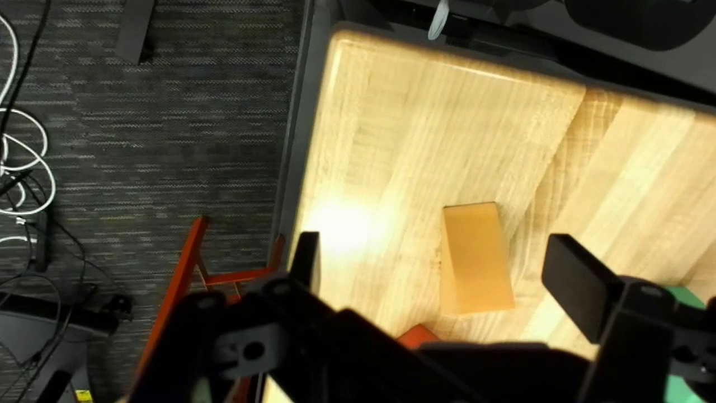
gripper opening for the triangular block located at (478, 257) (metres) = 0.05
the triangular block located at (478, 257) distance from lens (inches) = 11
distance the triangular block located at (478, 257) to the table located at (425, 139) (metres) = 0.09
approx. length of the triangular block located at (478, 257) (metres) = 0.07
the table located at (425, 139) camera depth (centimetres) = 26
